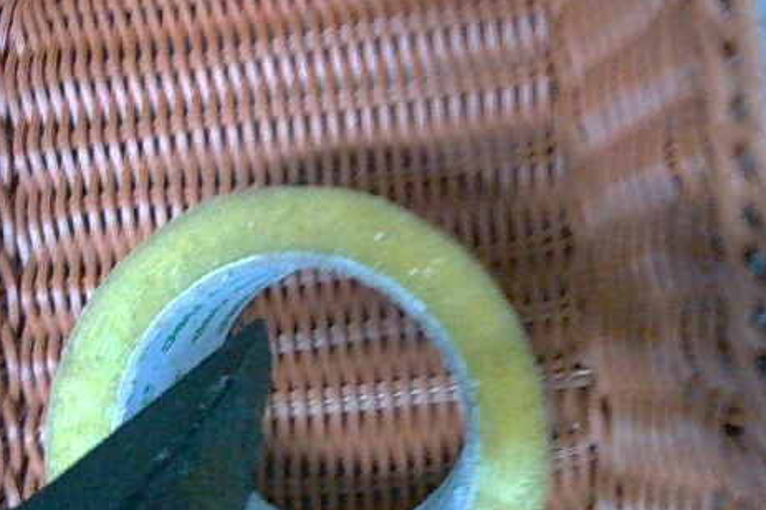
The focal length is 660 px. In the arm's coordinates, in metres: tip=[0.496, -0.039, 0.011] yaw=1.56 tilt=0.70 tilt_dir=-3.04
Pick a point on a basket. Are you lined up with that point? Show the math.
Basket: pixel (459, 0)
Going straight down, the gripper lands at: (506, 328)
Gap right in the image ≈ -0.014 m
Gap up in the image ≈ 0.093 m
Image right, in the arm's axes = (cos(yaw), sin(yaw)) = (cos(1.56), sin(1.56)) = (0.011, 1.000)
Image up, in the arm's axes = (-sin(yaw), cos(yaw)) = (-1.000, 0.011)
Move = gap right · image right + gap up · image up = -0.014 · (0.011, 1.000) + 0.093 · (-1.000, 0.011) = (-0.093, -0.013) m
Target = tip + move = (0.496, -0.039) + (-0.093, -0.013) = (0.403, -0.052) m
Distance to move = √((-0.093)² + (-0.013)²) = 0.094 m
Lined up (within 0.02 m)? 0.094 ≥ 0.02, so no
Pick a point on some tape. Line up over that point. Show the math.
Tape: pixel (167, 305)
Going straight down, the gripper lands at: (506, 328)
Gap right in the image ≈ -0.071 m
Gap up in the image ≈ 0.003 m
Image right, in the arm's axes = (cos(yaw), sin(yaw)) = (cos(1.56), sin(1.56)) = (0.011, 1.000)
Image up, in the arm's axes = (-sin(yaw), cos(yaw)) = (-1.000, 0.011)
Move = gap right · image right + gap up · image up = -0.071 · (0.011, 1.000) + 0.003 · (-1.000, 0.011) = (-0.004, -0.071) m
Target = tip + move = (0.496, -0.039) + (-0.004, -0.071) = (0.492, -0.110) m
Distance to move = √((-0.004)² + (-0.071)²) = 0.071 m
Already lined up (within 0.02 m)? 0.071 ≥ 0.02, so no
